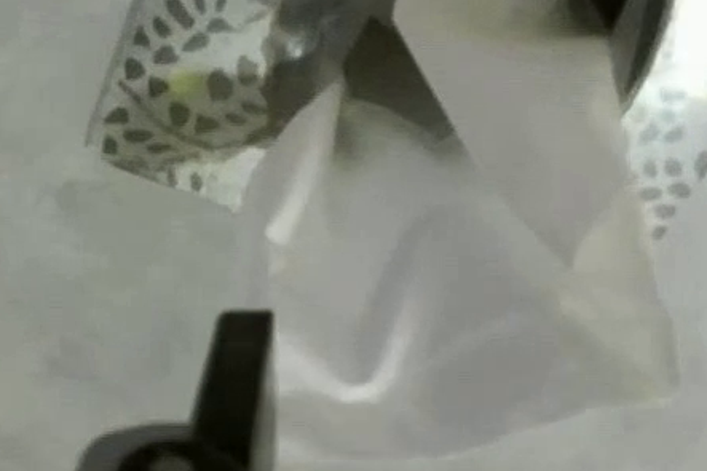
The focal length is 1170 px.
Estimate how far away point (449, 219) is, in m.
0.19
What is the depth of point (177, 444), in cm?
11.8
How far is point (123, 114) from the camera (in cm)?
22.9
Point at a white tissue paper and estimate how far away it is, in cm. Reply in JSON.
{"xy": [455, 283], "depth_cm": 18.4}
